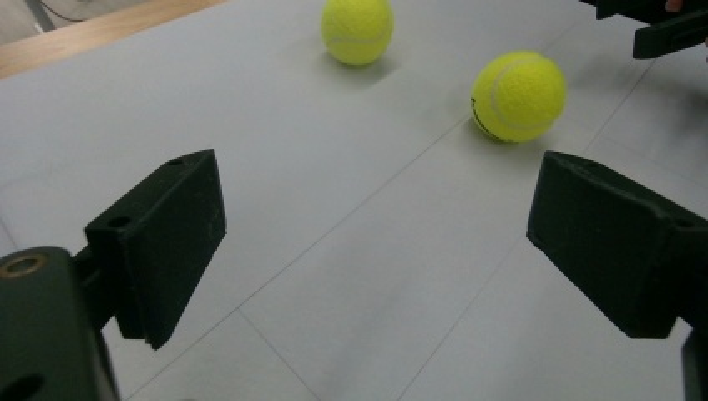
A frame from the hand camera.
Point 299,104 is how far from the camera? In millimetres, please. -> 303 millimeters
How much distance separates the camera from point 600,303? In millimetres, please. -> 76 millimeters
How far back from the lens is point 167,276? In millimetres, please. -> 72 millimeters
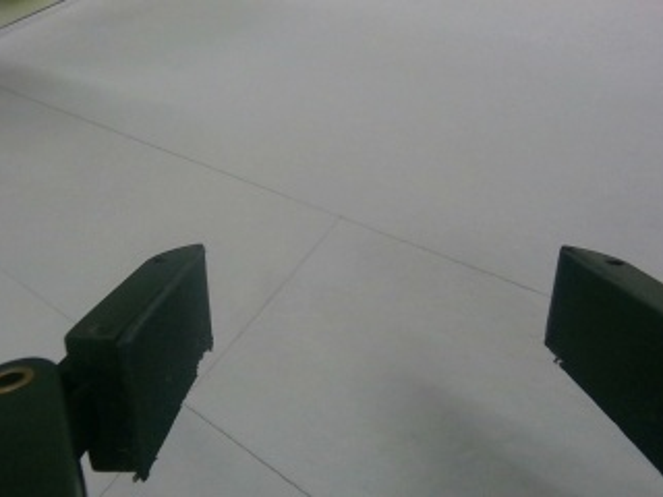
Point 106,214 is how far from the camera? In millimetres, please. -> 208 millimeters
How much distance separates the camera from point 423,297? In millimetres, please. -> 158 millimeters
How far back from the lens is point 30,73? In millimetres, please. -> 318 millimeters
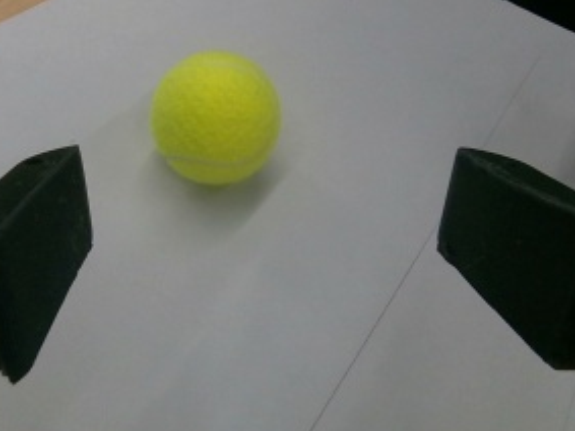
Point 523,289 is how far from the camera? In millimetres, please. -> 84 millimeters
How much distance separates the camera from point 84,375? In millimetres, please. -> 176 millimeters
How far back from the lens is point 74,5? In millimetres, please. -> 296 millimeters
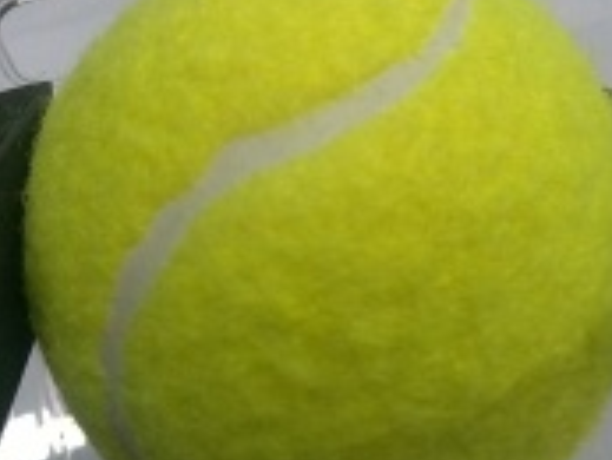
Point 306,231 is how far from the camera? In millimetres, please. -> 67 millimeters
How much distance separates the camera from point 355,274? In millimetres, please. -> 68 millimeters
How far back from the lens is point 373,231? In millimetres, please. -> 67 millimeters
